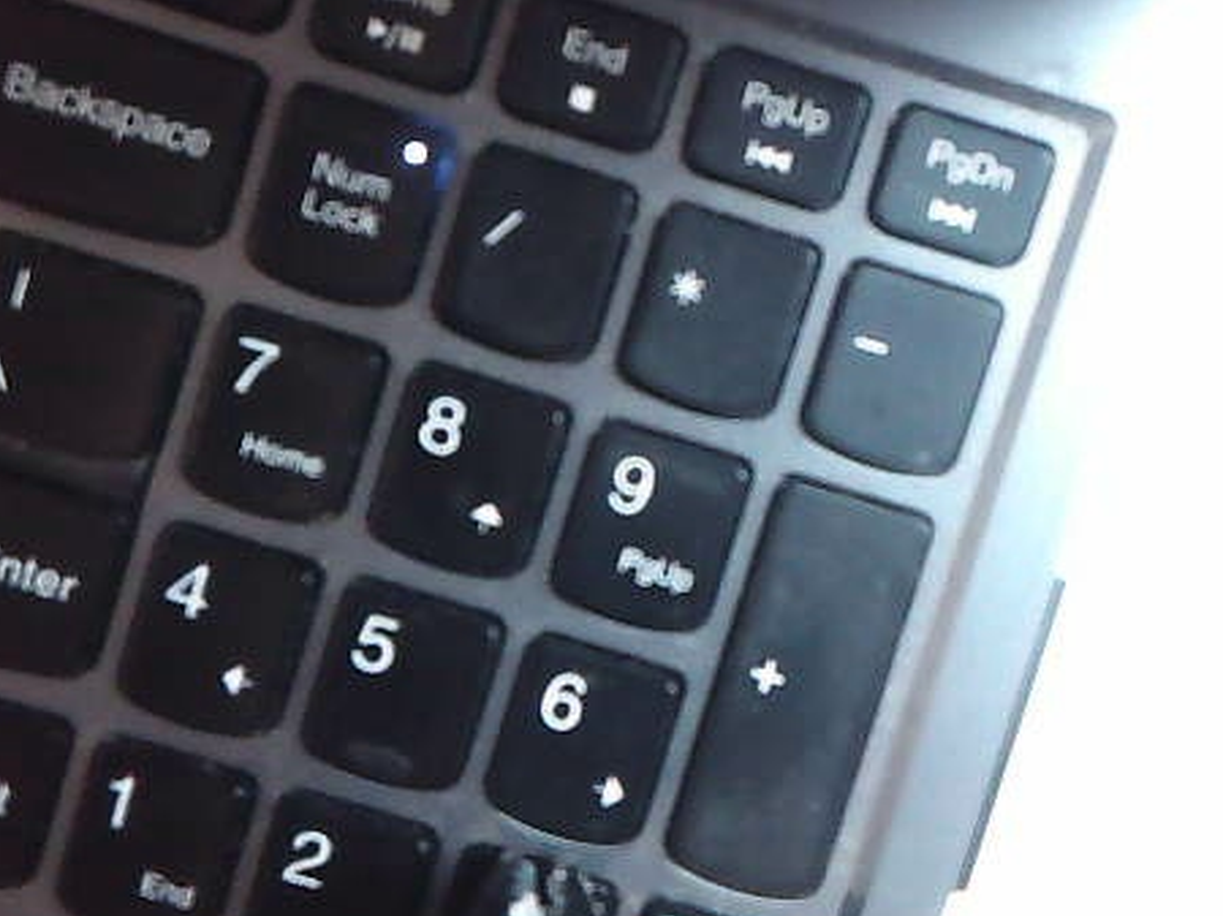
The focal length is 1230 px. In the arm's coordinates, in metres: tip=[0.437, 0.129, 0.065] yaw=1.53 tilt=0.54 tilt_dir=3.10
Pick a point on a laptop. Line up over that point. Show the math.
Laptop: at (422, 235)
Going straight down, the gripper lands at: (538, 833)
Error right in the image ≈ -0.010 m
Error up in the image ≈ 0.049 m
Image right, in the arm's axes = (cos(yaw), sin(yaw)) = (cos(1.53), sin(1.53)) = (0.041, 0.999)
Image up, in the arm's axes = (-sin(yaw), cos(yaw)) = (-0.999, 0.041)
Move = error right × image right + error up × image up = -0.010 × (0.041, 0.999) + 0.049 × (-0.999, 0.041) = (-0.049, -0.008) m
Goal = tip + move = (0.437, 0.129) + (-0.049, -0.008) = (0.388, 0.121) m
Distance to move = √((-0.049)² + (-0.008)²) = 0.050 m
Lined up to begin with (within 0.02 m)? 0.050 ≥ 0.02, so no
